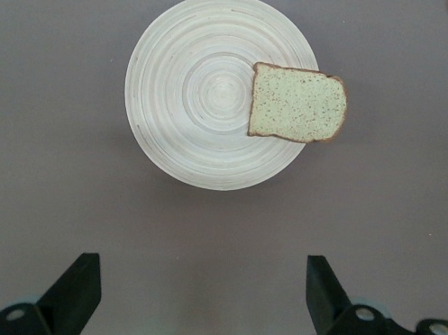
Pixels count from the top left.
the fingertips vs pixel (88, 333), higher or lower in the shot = Higher
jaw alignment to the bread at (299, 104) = Right 0.118 m, up 0.069 m
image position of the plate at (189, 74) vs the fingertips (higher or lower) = Higher
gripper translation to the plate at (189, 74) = Left 0.049 m, up 0.116 m, forward 0.398 m
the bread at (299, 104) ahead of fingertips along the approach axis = 0.366 m
